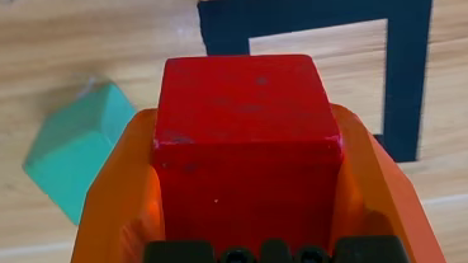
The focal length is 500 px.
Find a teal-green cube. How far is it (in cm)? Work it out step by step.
Pixel: (76, 137)
Endpoints: (49, 196), (106, 84)
Size in the image = sqrt((106 - 49)^2 + (196 - 84)^2) = 126 px
True size: about 5.5 cm
Distance = focal length * true size / size in the image = 500 * 5.5 / 126 = 21.8 cm
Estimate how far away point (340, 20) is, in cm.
22.2
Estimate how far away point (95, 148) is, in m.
0.203
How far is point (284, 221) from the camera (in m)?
0.117
